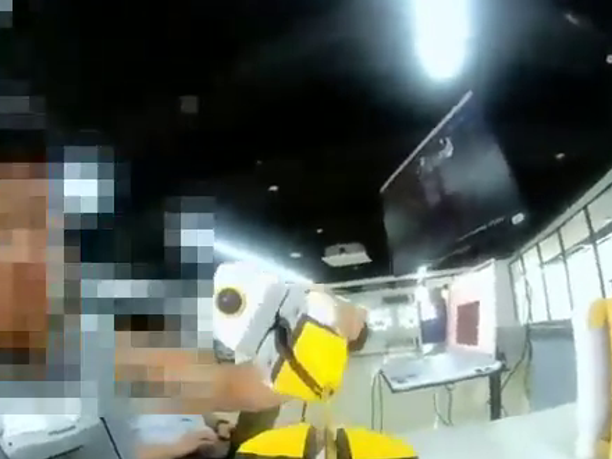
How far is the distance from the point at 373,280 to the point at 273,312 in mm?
4967

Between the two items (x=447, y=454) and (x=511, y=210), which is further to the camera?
(x=511, y=210)

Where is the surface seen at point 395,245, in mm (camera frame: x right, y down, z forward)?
(314, 51, 1003)

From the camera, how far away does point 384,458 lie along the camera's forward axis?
0.236 ft

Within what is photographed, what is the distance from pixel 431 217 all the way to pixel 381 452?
31.52 inches

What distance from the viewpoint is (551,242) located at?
364.9 centimetres

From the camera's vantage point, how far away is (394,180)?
1.004 meters

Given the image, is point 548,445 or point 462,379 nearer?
point 548,445

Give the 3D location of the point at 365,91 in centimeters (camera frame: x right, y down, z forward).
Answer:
(43.0, -110.2, 209.0)

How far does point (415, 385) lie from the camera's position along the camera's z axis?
1.714 ft

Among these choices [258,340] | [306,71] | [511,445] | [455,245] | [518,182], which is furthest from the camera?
[306,71]

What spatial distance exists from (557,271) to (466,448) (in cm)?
486.0

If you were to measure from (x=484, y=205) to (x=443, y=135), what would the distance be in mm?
247

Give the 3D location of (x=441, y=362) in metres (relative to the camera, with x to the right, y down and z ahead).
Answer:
(0.363, 0.343, 0.664)

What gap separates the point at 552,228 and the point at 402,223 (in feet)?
14.956

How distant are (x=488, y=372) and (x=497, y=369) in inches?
0.98

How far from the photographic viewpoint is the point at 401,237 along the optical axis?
3.169ft

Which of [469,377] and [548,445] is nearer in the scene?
[548,445]

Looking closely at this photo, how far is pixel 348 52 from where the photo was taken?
176.7 centimetres

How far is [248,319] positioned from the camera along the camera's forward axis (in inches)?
9.40

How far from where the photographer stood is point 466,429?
1.462 ft

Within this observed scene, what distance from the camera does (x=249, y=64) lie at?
72.05 inches

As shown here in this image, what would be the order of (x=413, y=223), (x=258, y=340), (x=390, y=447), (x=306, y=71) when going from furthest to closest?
(x=306, y=71)
(x=413, y=223)
(x=258, y=340)
(x=390, y=447)
